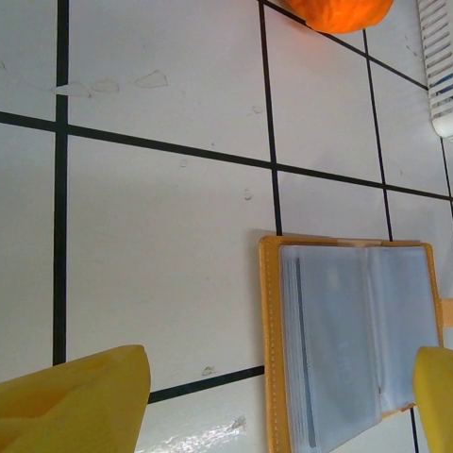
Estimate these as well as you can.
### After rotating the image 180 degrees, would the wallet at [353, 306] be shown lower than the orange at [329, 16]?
no

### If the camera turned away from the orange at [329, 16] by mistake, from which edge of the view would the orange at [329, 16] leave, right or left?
right

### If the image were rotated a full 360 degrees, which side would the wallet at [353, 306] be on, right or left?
right

